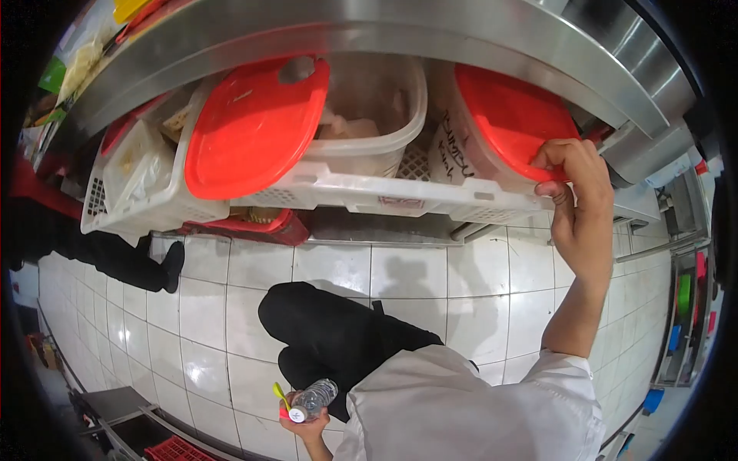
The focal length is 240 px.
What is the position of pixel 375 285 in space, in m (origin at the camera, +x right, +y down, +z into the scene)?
(0.021, 0.206, 0.864)

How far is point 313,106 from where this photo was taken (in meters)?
0.151

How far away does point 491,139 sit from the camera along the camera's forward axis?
0.172 metres

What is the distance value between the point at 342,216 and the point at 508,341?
85.8 cm

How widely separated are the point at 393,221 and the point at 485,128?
571mm

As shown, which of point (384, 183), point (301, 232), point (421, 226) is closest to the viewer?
point (384, 183)

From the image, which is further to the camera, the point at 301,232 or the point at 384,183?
the point at 301,232

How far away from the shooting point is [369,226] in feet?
2.413

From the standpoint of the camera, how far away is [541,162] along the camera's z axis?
164 millimetres

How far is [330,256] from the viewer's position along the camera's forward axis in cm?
87.2

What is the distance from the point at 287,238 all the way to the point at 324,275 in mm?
286

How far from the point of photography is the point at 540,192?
6.81 inches

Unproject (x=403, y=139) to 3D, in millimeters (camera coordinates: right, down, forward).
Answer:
(27, -73, 180)

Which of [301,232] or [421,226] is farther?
[421,226]

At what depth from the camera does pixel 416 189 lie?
0.200m

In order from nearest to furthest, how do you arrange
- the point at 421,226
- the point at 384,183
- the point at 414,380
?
1. the point at 384,183
2. the point at 414,380
3. the point at 421,226

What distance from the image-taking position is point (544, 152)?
6.12 inches

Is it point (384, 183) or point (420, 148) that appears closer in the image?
point (384, 183)

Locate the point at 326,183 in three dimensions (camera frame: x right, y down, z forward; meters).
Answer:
(-0.036, -0.040, 0.196)

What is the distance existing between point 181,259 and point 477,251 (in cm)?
130.3

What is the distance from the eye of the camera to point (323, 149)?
177 mm

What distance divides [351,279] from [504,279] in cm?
64.2

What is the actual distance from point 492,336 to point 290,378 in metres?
0.788
